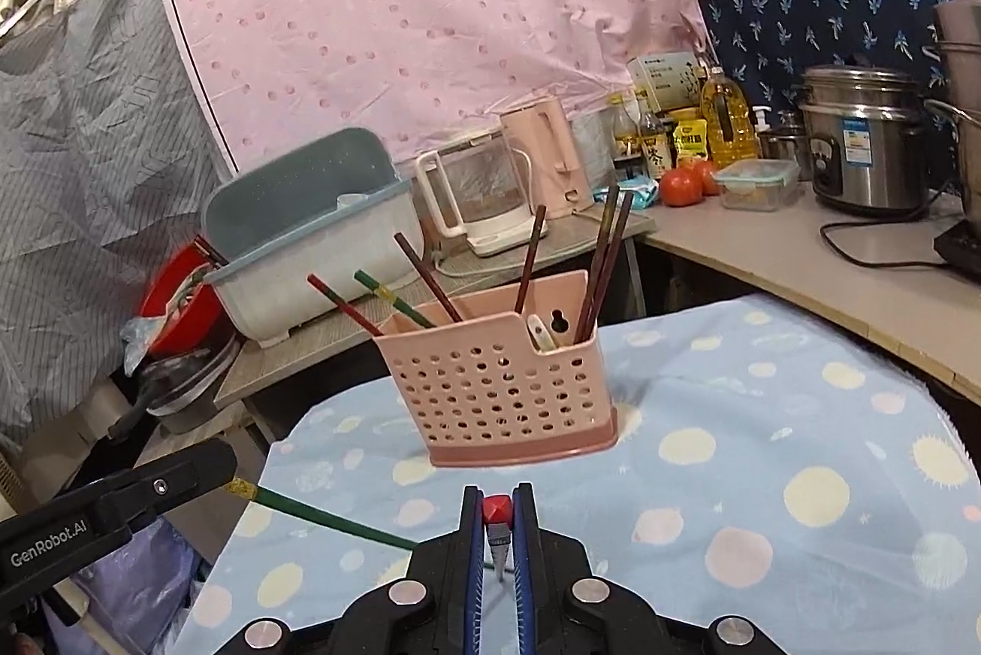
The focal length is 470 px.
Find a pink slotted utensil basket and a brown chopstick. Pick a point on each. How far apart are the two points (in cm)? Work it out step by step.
Pink slotted utensil basket: at (486, 398), depth ≈ 39.4 cm
Brown chopstick: at (527, 273), depth ≈ 38.6 cm
Difference across the image ≈ 11.1 cm
Depth difference = 39.4 - 38.6 = 0.8 cm
Straight-line distance = sqrt(difference across the image^2 + depth difference^2) = sqrt(11.1^2 + 0.8^2) = 11.1 cm
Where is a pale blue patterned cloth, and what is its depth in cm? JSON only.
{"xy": [782, 480], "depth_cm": 30.2}
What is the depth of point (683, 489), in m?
0.33
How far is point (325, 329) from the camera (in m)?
0.76
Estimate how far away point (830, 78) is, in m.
0.47
